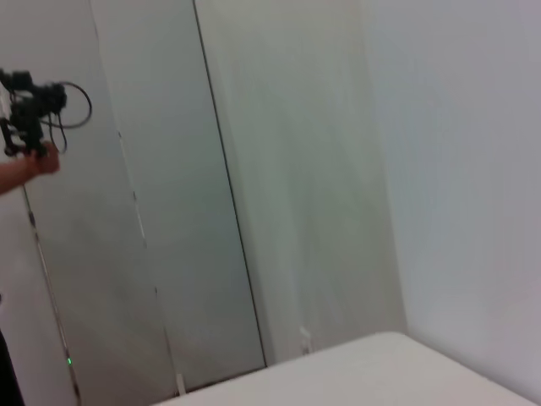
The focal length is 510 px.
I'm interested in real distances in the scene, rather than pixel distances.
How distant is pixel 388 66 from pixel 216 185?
118.6 centimetres

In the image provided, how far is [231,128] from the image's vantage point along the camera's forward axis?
1.623 meters

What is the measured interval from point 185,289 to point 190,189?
0.355 metres

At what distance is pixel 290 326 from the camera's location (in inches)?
57.16

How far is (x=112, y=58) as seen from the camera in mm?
1729

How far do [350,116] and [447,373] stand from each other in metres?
0.459

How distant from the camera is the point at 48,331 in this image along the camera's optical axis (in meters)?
1.743

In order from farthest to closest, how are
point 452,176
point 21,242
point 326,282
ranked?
point 21,242 > point 326,282 > point 452,176

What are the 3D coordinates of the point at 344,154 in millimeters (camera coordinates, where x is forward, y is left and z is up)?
(961, -128, 94)

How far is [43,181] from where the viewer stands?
66.87 inches

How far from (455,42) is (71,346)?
165.0 centimetres

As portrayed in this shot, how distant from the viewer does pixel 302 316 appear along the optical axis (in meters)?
1.345

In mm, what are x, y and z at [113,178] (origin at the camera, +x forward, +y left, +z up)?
(1749, 552, 90)

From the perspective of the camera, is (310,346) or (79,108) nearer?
(310,346)

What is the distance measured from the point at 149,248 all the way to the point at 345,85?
3.623 feet

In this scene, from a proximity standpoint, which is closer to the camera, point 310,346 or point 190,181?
point 310,346

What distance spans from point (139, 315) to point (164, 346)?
14.4 cm

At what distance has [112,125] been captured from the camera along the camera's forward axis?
173.6cm

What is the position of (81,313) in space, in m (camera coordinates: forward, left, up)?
(1.769, 0.667, -0.373)

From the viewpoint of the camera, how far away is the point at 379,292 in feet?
3.052

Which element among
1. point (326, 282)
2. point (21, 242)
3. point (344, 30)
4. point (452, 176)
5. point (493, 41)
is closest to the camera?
point (493, 41)

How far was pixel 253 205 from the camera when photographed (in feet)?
5.129
